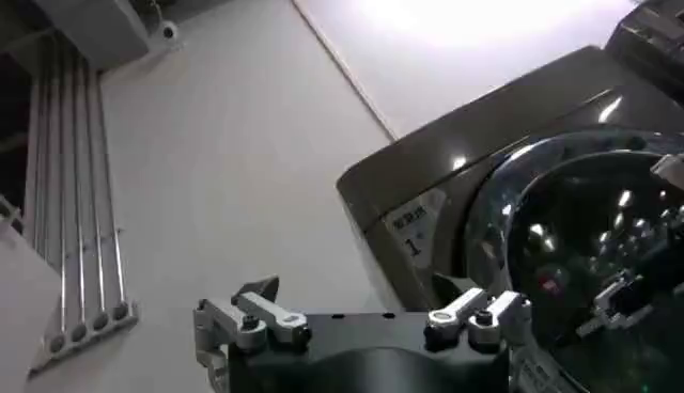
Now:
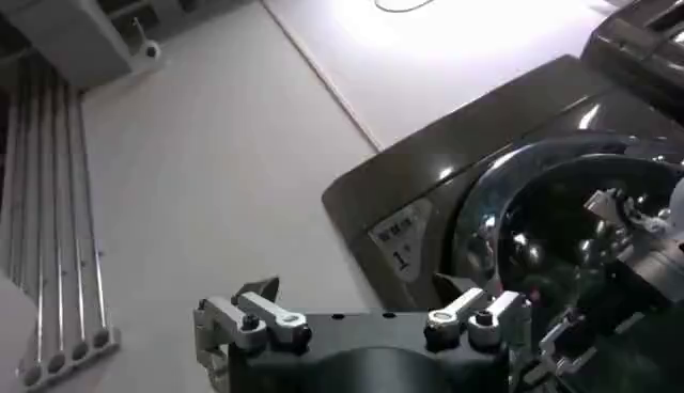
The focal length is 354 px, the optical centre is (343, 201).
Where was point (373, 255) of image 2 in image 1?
[386, 242]
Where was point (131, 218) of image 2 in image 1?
[149, 197]
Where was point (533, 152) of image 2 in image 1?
[550, 145]
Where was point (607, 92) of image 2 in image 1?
[630, 85]
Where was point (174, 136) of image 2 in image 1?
[191, 117]
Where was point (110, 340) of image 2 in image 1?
[129, 313]
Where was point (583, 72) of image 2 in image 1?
[606, 63]
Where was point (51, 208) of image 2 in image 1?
[72, 186]
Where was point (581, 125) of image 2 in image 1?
[601, 119]
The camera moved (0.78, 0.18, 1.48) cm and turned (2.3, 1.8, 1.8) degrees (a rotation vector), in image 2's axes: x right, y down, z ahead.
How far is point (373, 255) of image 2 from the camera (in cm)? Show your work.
Match in image 1: (386, 242)
Lens distortion: small
Without the rotation = (386, 242) rotated by (-2.3, -1.8, -1.8) degrees = (376, 255)
Disparity in x = 376 - 373 = 3 px, too small to triangulate
Depth by eye ≈ 64.3 cm
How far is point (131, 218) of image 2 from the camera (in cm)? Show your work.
Match in image 1: (149, 197)
Lens distortion: small
Without the rotation = (149, 197) rotated by (-2.3, -1.8, -1.8) degrees = (134, 218)
Disparity in x = 134 - 131 = 3 px, too small to triangulate
Depth by eye ≈ 184.7 cm
